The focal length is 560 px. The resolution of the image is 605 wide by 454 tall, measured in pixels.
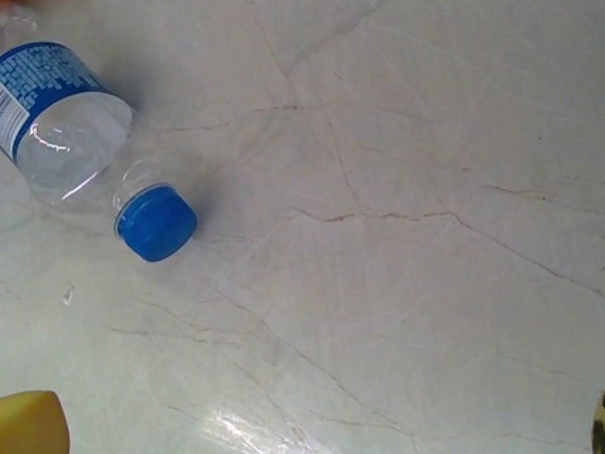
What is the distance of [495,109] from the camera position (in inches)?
8.11

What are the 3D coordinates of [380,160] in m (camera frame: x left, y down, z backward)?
(-0.032, -0.027, -0.225)

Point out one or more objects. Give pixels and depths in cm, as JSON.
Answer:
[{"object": "blue-capped bottle", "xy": [51, 123], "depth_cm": 23.8}]

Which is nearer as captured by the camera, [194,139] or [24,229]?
[194,139]

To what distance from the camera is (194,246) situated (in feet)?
0.865

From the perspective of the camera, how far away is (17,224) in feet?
1.048

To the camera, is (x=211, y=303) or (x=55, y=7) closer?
(x=211, y=303)

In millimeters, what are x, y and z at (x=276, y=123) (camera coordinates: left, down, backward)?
(12, -46, -248)

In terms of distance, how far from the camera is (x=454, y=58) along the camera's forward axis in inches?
8.42

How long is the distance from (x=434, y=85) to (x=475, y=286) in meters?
0.080

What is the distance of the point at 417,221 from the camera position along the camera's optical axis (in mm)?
217

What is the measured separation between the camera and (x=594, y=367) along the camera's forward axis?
0.187m

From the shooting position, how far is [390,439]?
217 mm

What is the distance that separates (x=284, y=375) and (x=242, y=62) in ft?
0.467

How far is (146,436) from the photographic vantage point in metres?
0.270

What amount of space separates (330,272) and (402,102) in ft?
0.248

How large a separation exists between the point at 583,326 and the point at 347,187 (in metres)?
0.102

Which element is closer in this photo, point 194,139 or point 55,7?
point 194,139
